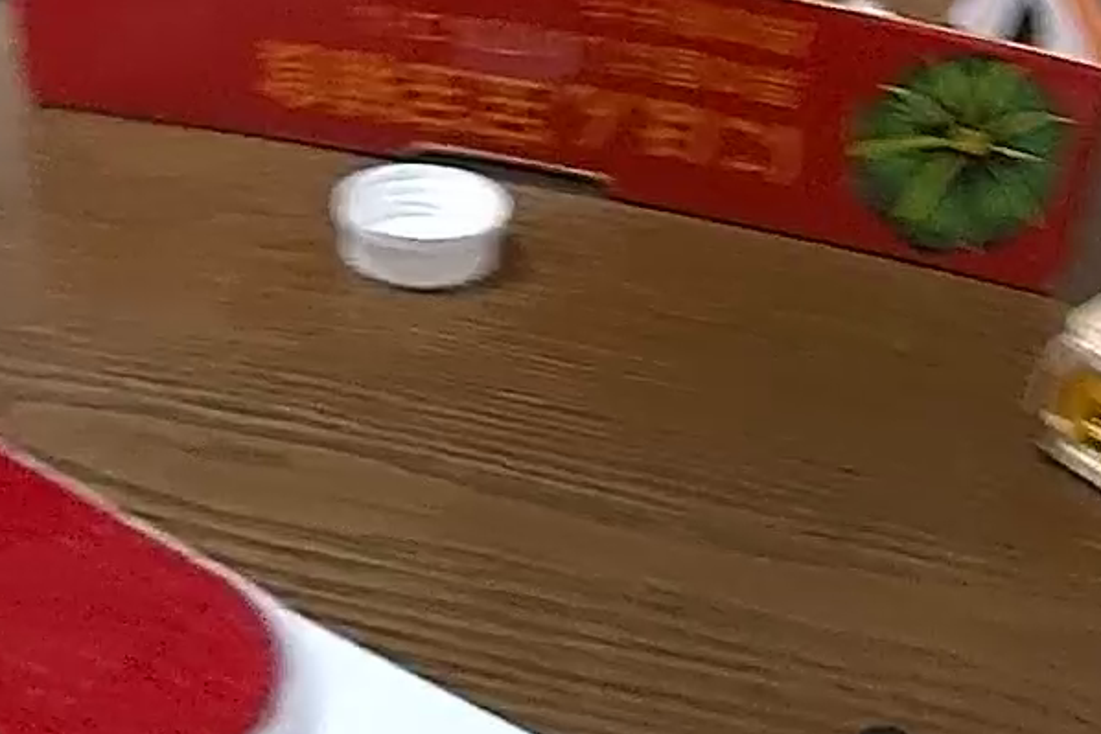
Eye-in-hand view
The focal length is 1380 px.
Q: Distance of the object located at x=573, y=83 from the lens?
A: Roughly 36.7 cm.
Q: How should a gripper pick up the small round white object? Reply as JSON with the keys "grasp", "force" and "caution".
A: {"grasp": "pinch the outer sides from above", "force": "light", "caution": "avoid bumping the red panel just behind it"}
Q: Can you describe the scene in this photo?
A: A small white cap sits on a brown wooden surface, in front of a red panel with orange markings and a green round design. A red shape with a rounded corner and a white edge fills the lower left, and part of a clear item with something yellow in it shows at the right edge. The picture is somewhat blurry.
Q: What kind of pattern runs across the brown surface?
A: It has a streaky wood grain pattern.
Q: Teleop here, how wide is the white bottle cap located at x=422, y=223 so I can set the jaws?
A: The white bottle cap located at x=422, y=223: about 4.4 cm.
